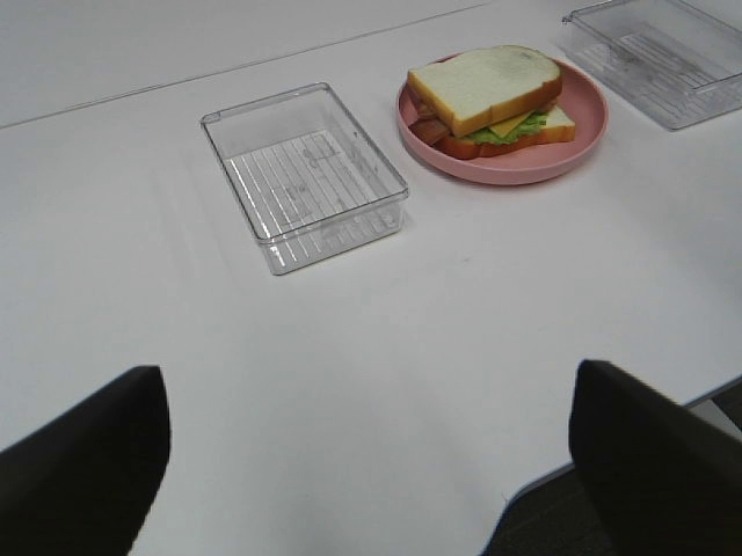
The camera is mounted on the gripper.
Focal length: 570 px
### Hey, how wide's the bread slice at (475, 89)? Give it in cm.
Best guess: 13.7 centimetres.

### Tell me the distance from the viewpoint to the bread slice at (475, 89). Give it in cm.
55.2 centimetres from the camera.

